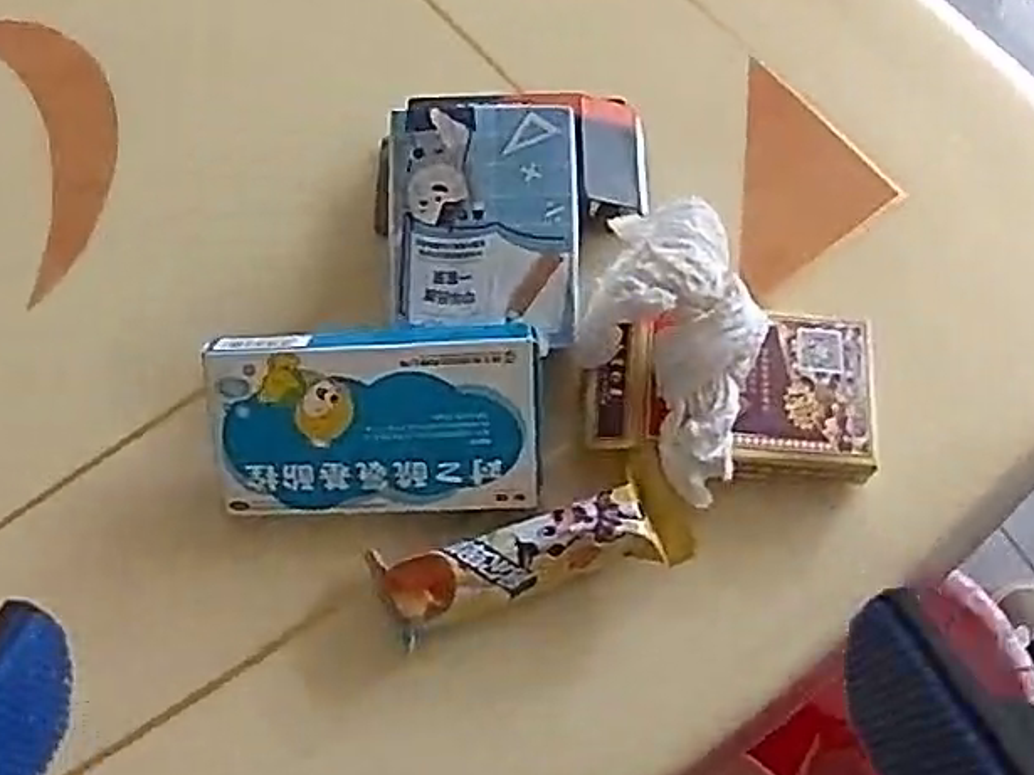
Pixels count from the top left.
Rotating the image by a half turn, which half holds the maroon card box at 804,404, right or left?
Left.
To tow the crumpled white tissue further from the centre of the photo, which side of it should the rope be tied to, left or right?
Right.
